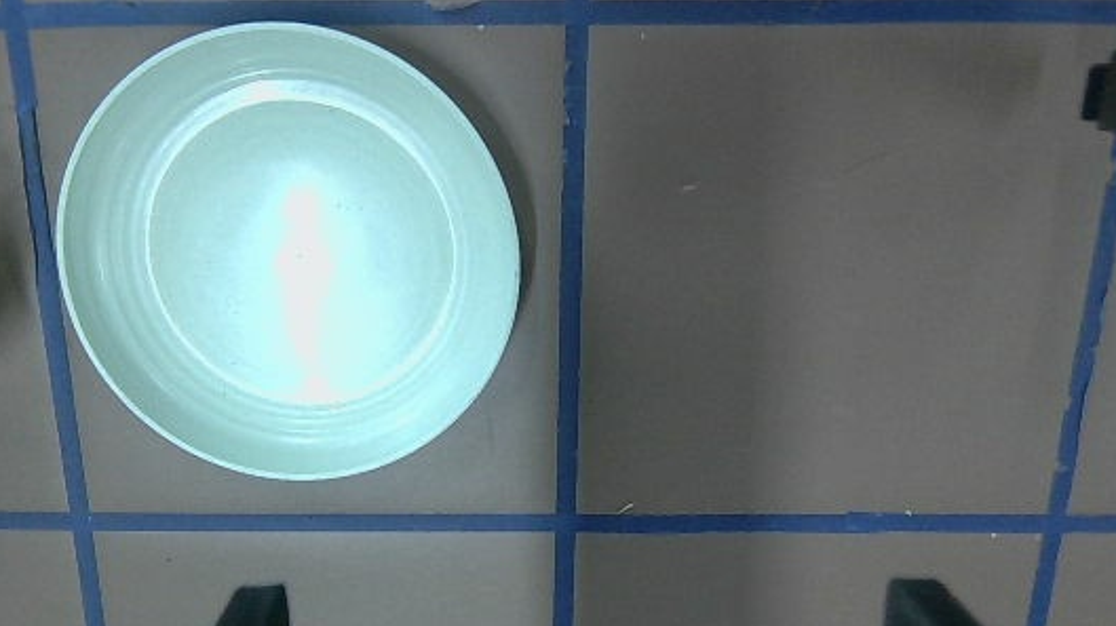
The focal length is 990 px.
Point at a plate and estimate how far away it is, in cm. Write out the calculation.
Location: (290, 258)
Edges: (58, 251), (517, 251)
Size in the image = 517 - 58 = 459 px
Real size ≈ 19.6 cm
Depth = focal length × real size / size in the image = 990 × 19.6 / 459 = 42.3 cm
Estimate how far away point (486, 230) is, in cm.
42.8
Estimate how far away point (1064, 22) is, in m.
0.41
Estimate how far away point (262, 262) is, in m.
0.44
